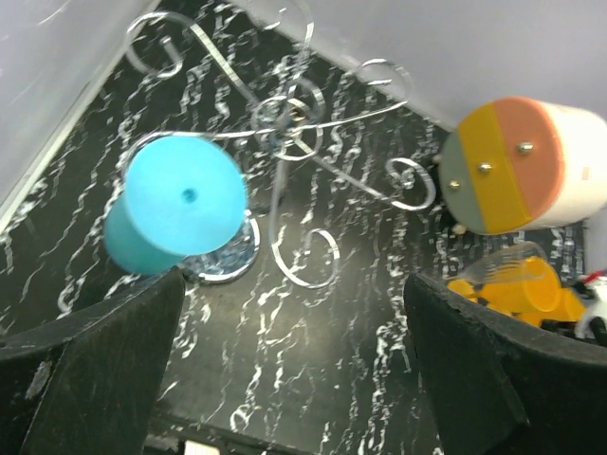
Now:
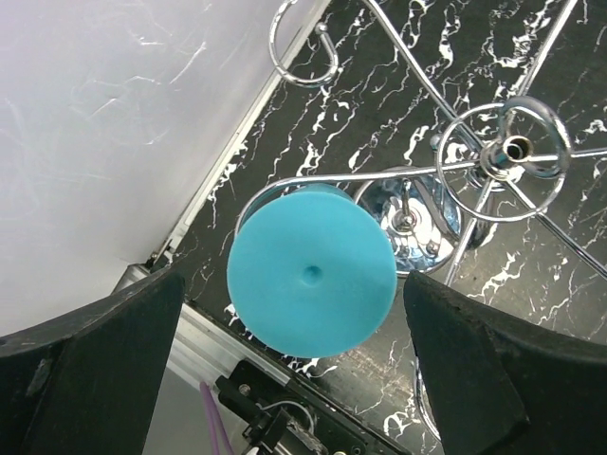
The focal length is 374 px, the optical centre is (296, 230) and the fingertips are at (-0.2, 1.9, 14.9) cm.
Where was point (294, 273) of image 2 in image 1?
[174, 195]
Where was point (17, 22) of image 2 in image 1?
out of view
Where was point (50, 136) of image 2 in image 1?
out of view
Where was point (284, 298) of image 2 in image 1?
[166, 215]
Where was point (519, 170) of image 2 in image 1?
[299, 129]
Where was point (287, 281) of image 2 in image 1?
[172, 202]
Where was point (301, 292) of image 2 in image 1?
[183, 209]
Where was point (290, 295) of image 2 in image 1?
[172, 212]
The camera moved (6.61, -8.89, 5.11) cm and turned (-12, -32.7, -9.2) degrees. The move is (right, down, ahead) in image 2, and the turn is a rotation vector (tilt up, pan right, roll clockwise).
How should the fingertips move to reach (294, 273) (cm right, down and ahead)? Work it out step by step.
Match in image 1: (174, 195)
Lens distortion: small
Corrected for the turn = (174, 195) rotated by (12, 32.7, 9.2) degrees = (407, 110)
Shift in y = 110 - 273 = -163 px
Pixels from centre = 110 - 230 = -120 px
Depth = (focal length * move down - pixels from centre * move ahead) / shift = (374 * (-8.89) - (-120) * 5.11) / (-163) = (-3324.86 - (-613.2)) / (-163) = -2711.66 / (-163) = 16.6 cm
Right of the camera = (x - centre x) * depth / focal length = (294 - 296) * 16.6 / 374 = -0.1 cm
Down from the camera = (y - centre y) * depth / focal length = (273 - 230) * 16.6 / 374 = 1.9 cm
From the fingertips = (right, down, depth) - fingertips = (-0.1, 1.9, 16.6) - (-0.2, 1.9, 14.9) = (0.1, 0.0, 1.7) cm
Between the fingers? maybe
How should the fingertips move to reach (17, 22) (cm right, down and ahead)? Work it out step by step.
Match in image 1: out of view, so can't triangulate
Estimated depth ~ 23.1 cm
Right of the camera ~ -17.5 cm
Down from the camera ~ -13.0 cm
From the fingertips = (right, down, depth) - fingertips = (-17.5, -13.0, 23.1) - (-0.2, 1.9, 14.9) = (-17.3, -14.9, 8.2) cm
Between the fingers? no
